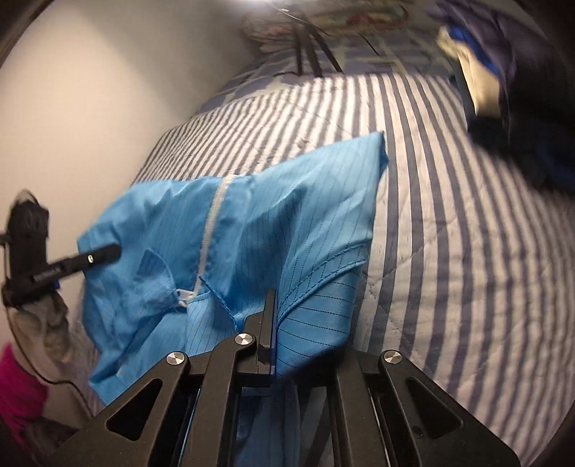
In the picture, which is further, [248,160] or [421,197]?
[248,160]

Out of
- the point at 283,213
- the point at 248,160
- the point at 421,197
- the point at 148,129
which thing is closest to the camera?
the point at 283,213

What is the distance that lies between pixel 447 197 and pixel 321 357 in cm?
20.8

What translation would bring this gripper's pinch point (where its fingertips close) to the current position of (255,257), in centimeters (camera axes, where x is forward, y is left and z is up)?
(1.6, 1.9, 2.5)

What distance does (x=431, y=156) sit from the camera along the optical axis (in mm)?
215

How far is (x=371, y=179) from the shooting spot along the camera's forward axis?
110 mm

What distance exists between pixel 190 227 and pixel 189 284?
5.2 centimetres

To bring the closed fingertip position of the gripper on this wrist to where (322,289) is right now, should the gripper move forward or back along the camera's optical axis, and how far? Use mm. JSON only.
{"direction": "back", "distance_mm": 41}

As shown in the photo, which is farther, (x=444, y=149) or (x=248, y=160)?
(x=248, y=160)

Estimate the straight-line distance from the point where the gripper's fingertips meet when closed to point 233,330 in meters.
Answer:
0.051

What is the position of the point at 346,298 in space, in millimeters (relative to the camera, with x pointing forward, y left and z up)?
(82, -25, -23)

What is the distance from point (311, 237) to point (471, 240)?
0.535ft

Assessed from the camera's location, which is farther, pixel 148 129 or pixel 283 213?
pixel 148 129

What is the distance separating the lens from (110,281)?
0.164m

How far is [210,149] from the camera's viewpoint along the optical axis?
0.414 meters

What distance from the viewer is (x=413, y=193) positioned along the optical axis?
0.199 meters

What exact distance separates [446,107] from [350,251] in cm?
36.9

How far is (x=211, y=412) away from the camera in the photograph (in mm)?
45

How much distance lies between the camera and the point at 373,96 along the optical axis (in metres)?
0.318

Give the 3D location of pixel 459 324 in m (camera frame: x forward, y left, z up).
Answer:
(0.123, -0.136, -0.065)

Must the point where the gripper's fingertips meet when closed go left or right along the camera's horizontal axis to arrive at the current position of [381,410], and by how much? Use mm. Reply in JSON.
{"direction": "right", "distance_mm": 33}

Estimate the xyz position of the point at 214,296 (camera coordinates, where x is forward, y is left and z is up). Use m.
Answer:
(0.169, 0.055, -0.045)

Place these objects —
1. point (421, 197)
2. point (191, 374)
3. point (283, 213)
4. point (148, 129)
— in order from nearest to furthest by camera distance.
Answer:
point (191, 374)
point (283, 213)
point (421, 197)
point (148, 129)

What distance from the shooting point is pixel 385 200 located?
21.0cm

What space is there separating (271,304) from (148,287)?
5.20 inches

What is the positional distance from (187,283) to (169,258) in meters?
0.031

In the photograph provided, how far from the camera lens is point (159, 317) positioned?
166 millimetres
